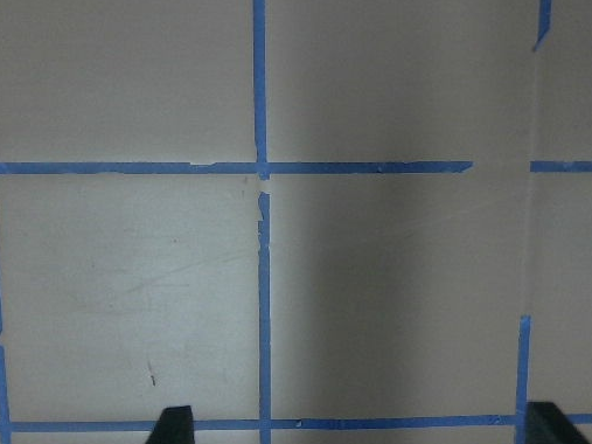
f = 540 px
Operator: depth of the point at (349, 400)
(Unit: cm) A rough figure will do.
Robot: 51 cm.
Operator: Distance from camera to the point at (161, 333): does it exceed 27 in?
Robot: No.
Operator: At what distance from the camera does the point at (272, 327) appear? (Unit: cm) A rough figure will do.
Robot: 50 cm.
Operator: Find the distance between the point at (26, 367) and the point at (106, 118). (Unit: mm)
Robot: 240 mm.
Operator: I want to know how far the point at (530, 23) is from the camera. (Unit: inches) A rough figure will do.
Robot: 18 in.
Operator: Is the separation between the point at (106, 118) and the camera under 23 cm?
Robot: No.
